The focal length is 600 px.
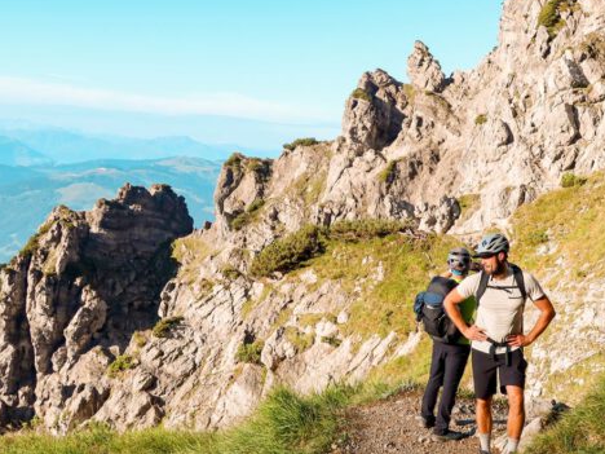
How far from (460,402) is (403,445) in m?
2.59

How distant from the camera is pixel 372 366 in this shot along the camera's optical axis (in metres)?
29.1

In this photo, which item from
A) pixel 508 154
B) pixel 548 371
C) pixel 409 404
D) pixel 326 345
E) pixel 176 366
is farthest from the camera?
pixel 176 366

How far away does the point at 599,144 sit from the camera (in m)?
38.5

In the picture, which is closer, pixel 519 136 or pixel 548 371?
pixel 548 371

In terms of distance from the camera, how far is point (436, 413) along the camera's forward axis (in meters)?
10.9

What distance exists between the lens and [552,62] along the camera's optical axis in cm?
4537

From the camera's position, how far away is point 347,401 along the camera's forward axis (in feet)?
40.3

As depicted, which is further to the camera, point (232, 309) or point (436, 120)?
point (436, 120)

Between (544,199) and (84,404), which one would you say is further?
(84,404)

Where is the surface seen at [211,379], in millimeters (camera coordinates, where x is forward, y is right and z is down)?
(46056, -6574, 11433)

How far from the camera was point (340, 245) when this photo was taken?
4337cm

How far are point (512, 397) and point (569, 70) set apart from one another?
41.1 m

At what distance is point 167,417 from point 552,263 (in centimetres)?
3317

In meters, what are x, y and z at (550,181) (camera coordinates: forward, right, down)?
(41.41, 18.04, -3.29)

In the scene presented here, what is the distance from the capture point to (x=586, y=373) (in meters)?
14.8

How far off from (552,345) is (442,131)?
56729 millimetres

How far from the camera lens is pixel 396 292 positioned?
33.8m

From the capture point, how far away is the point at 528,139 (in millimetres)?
45482

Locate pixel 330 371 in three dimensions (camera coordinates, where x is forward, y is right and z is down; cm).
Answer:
(3217, 166, 774)

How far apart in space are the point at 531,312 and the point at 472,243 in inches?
618

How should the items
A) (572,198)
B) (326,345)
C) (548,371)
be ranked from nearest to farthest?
(548,371) < (572,198) < (326,345)

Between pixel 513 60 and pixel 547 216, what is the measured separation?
33733mm
